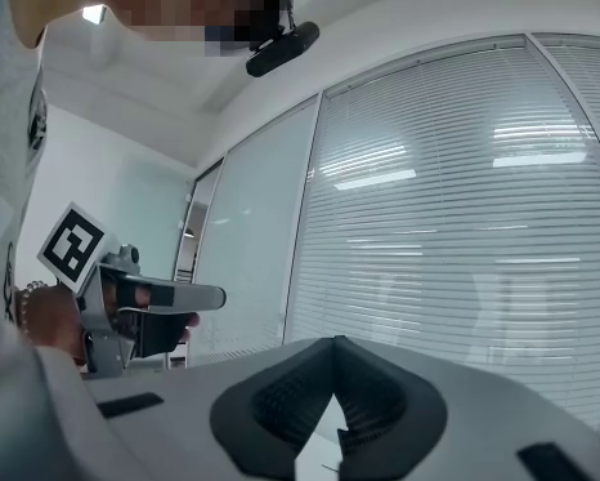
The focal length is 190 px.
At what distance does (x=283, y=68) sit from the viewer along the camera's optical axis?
1.454 m

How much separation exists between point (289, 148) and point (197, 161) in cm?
188.3

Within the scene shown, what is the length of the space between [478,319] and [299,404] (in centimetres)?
49.2

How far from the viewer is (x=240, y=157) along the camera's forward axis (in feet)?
4.851

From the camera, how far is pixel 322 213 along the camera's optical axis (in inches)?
29.57

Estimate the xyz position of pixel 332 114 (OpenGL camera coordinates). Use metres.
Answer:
(0.148, 0.636, -0.870)

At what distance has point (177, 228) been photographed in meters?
2.167

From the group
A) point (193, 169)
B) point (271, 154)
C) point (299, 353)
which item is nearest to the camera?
point (299, 353)

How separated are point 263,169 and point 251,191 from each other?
15.1 centimetres

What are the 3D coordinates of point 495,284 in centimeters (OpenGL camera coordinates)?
(44.6, -10.2, -31.1)

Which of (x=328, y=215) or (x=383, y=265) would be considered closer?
(x=383, y=265)

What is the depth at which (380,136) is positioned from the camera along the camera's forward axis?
64.3 cm

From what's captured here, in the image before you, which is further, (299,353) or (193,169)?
(193,169)

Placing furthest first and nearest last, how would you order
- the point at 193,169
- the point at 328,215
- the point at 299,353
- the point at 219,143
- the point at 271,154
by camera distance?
the point at 193,169 > the point at 219,143 > the point at 271,154 > the point at 328,215 > the point at 299,353

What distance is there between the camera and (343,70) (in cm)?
87.1

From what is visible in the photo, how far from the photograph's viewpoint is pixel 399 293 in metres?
0.476

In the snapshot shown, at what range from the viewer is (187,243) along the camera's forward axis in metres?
2.200

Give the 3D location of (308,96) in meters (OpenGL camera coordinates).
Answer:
(0.026, 0.858, -1.010)

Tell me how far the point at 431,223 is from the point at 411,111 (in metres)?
0.456

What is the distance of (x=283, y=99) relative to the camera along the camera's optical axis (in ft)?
3.972

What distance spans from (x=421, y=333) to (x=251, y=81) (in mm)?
2762

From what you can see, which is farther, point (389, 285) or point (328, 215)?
point (328, 215)

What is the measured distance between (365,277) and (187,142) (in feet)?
8.973
